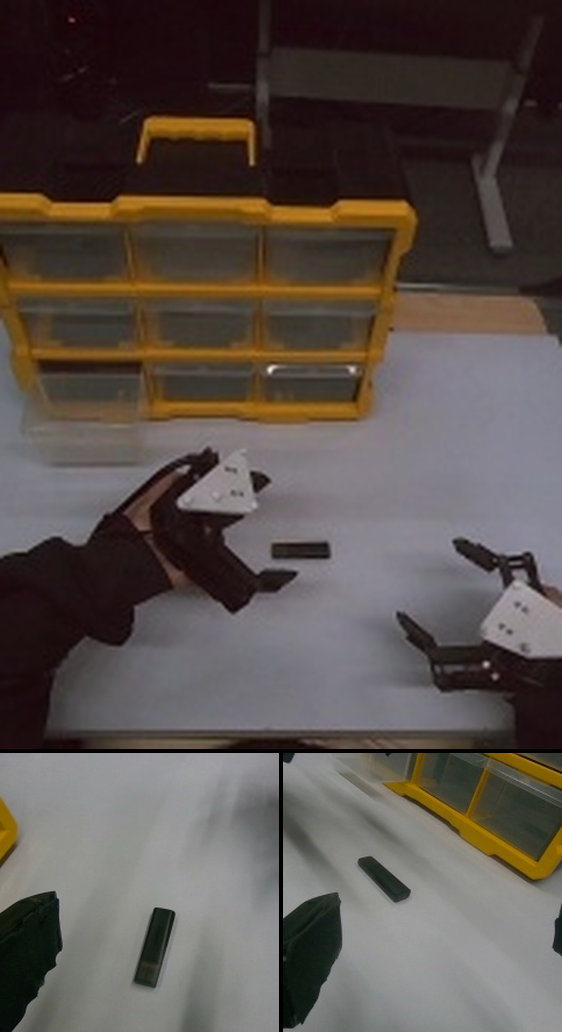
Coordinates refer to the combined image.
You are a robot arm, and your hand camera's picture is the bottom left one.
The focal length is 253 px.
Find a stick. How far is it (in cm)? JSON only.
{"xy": [156, 946], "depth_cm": 18.7}
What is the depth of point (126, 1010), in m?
0.169
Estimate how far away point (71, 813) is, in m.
0.296
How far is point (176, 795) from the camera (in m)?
0.314
